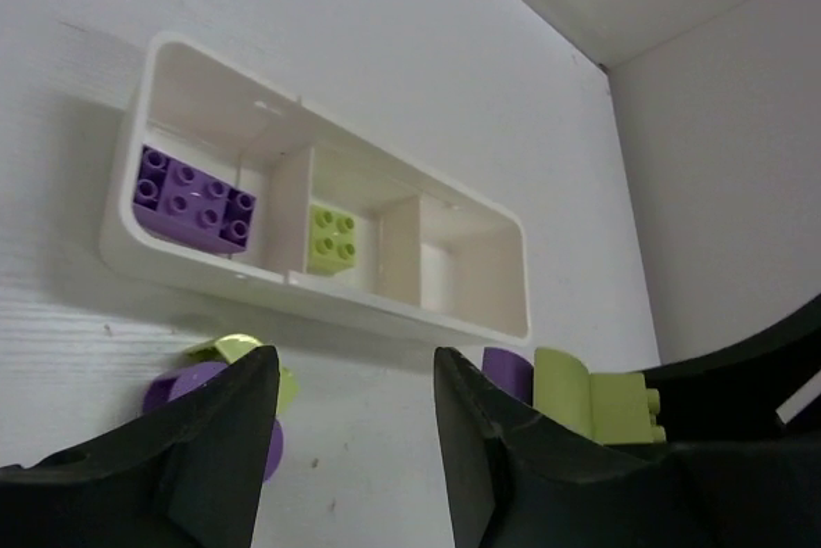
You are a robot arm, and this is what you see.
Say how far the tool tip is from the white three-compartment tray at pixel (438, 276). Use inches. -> 10.3
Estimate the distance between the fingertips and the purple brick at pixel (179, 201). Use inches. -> 6.0
